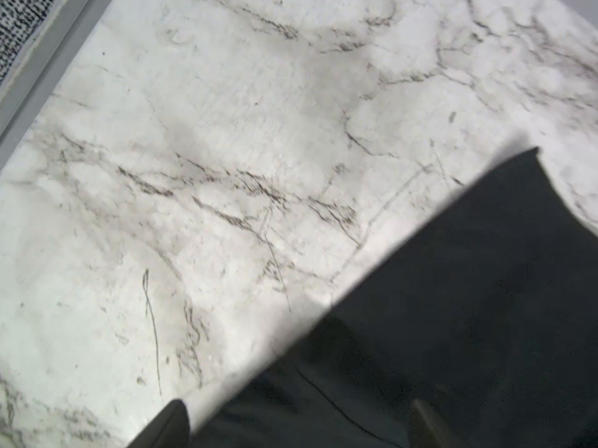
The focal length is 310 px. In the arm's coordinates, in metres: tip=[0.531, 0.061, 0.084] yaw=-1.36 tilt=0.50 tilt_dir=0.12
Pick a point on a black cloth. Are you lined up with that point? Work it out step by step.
Black cloth: pixel (495, 323)
Spot straight below the gripper: (287, 341)
Gap right in the image ≈ 0.111 m
Gap up in the image ≈ 0.010 m
Image right, in the arm's axes = (cos(yaw), sin(yaw)) = (cos(-1.36), sin(-1.36)) = (0.209, -0.978)
Image up, in the arm's axes = (-sin(yaw), cos(yaw)) = (0.978, 0.209)
Move = gap right × image right + gap up × image up = 0.111 × (0.209, -0.978) + 0.010 × (0.978, 0.209) = (0.033, -0.106) m
Target = tip + move = (0.531, 0.061) + (0.033, -0.106) = (0.564, -0.045) m
Distance to move = √(0.033² + (-0.106)²) = 0.111 m
Lined up (within 0.02 m)? 0.111 ≥ 0.02, so no
